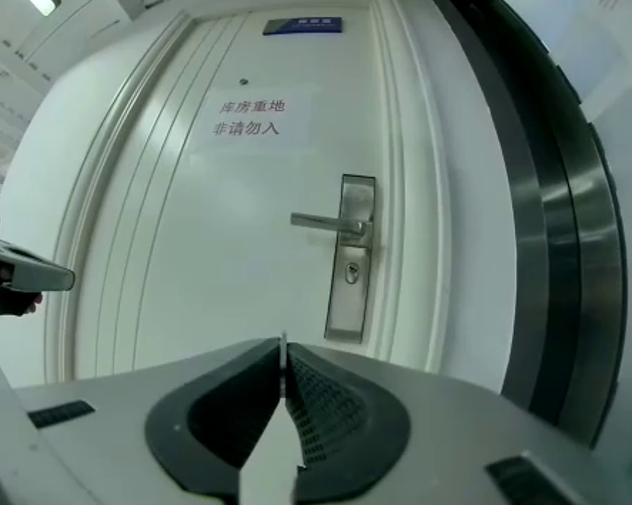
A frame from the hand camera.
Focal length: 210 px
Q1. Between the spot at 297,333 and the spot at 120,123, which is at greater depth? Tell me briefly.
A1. The spot at 120,123, I'd say.

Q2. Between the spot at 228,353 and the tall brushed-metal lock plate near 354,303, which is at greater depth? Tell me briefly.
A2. The tall brushed-metal lock plate near 354,303, I'd say.

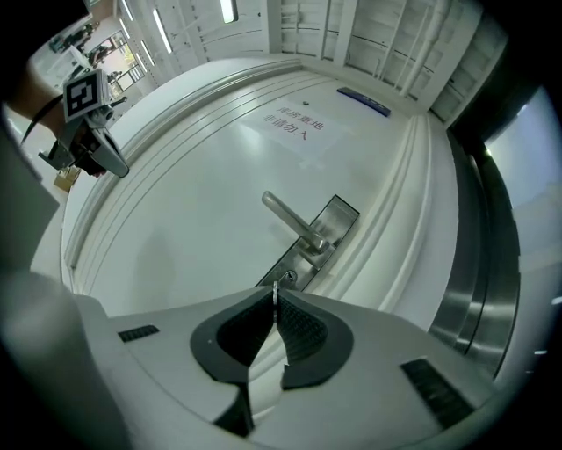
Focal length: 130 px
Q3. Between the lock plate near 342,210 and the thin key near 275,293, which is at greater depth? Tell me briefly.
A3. The lock plate, I'd say.

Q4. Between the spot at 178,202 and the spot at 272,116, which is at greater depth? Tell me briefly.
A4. The spot at 272,116, I'd say.

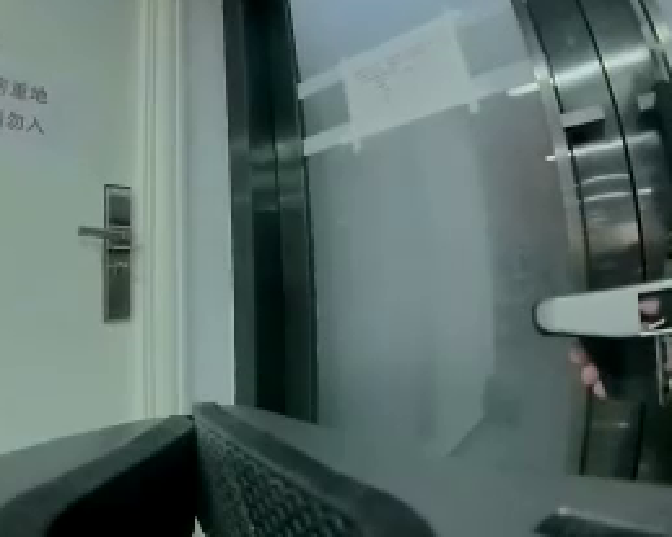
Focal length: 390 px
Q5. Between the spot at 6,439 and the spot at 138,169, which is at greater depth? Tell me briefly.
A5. The spot at 138,169, I'd say.

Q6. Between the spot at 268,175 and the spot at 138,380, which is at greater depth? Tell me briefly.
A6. The spot at 268,175, I'd say.

